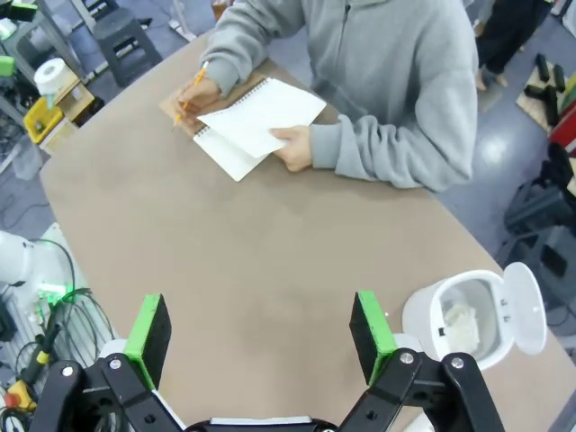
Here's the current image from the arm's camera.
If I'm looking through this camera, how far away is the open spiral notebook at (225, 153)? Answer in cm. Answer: It's 60.6 cm away.
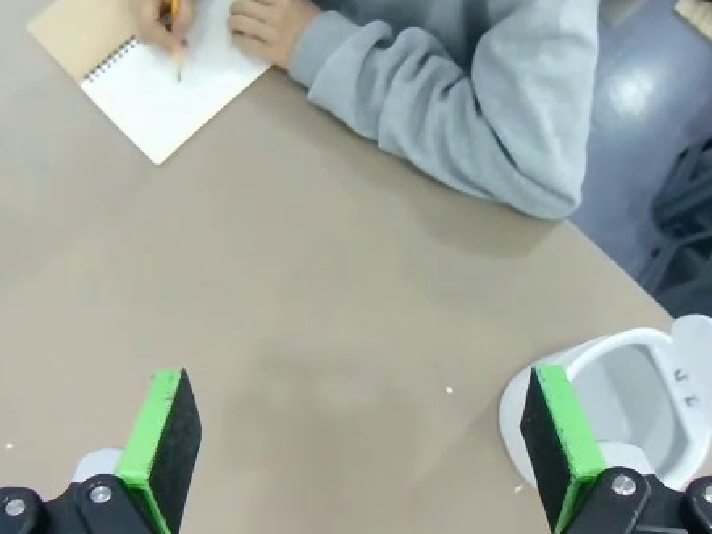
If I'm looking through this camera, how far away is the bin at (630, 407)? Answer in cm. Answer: It's 49.2 cm away.
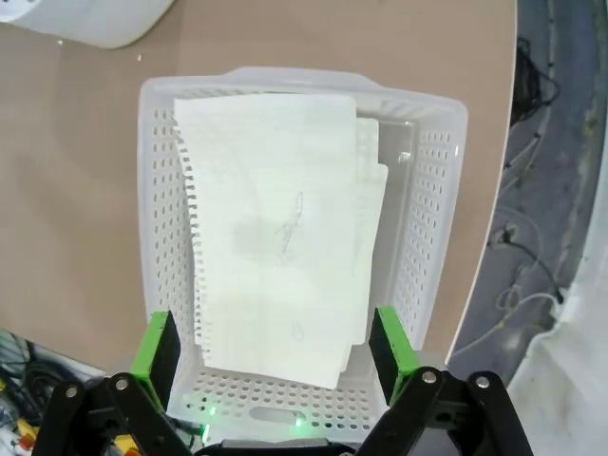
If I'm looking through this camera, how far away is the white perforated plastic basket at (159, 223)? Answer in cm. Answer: It's 24.6 cm away.
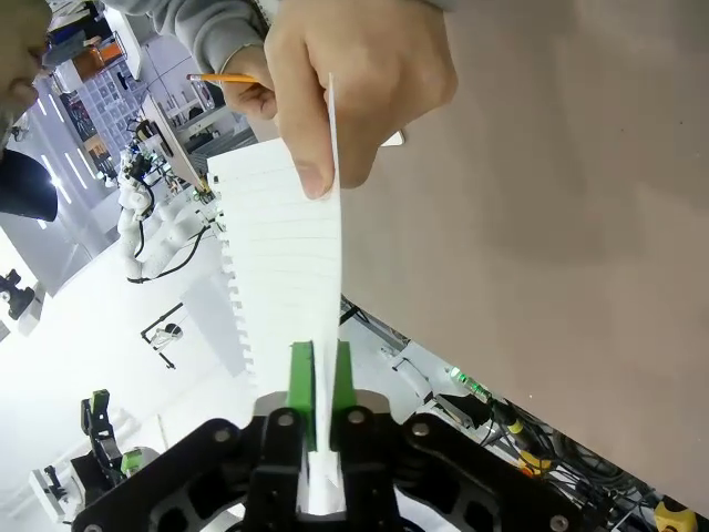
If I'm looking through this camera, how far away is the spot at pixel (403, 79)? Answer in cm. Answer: It's 13.2 cm away.
